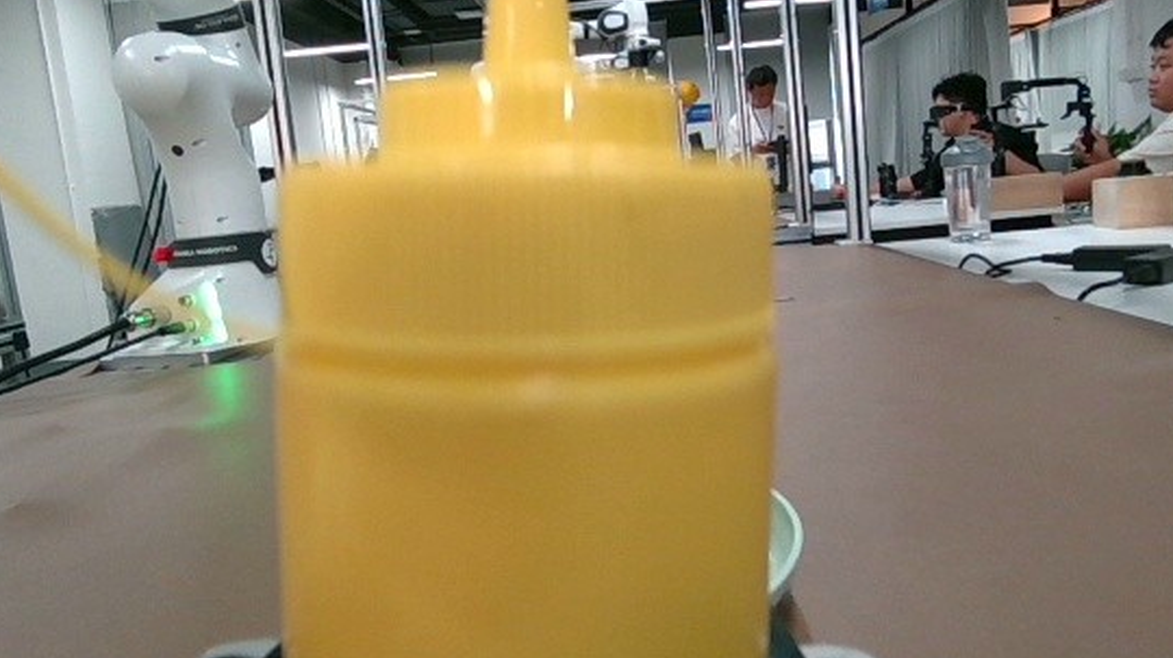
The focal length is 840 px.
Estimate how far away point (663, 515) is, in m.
0.084
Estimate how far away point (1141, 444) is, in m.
0.450
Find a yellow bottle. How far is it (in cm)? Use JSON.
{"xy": [528, 413], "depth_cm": 7.8}
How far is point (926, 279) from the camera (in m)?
1.126
